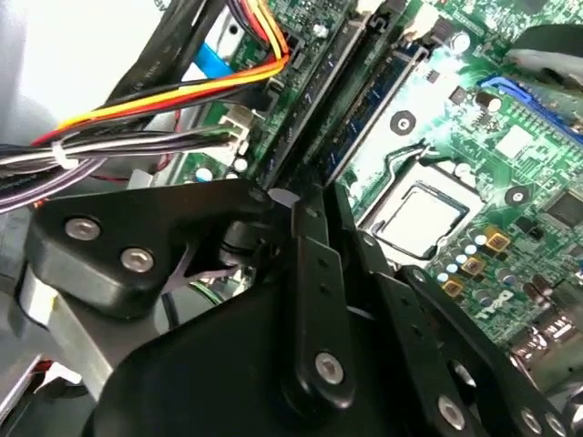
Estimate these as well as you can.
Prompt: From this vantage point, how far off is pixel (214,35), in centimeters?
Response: 15.6 cm

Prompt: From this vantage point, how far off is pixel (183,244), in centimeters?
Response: 9.4 cm

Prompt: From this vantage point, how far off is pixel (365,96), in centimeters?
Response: 14.8 cm

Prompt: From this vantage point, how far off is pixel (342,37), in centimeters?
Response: 13.4 cm

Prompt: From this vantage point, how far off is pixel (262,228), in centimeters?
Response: 11.3 cm

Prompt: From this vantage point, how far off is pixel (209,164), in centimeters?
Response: 17.0 cm

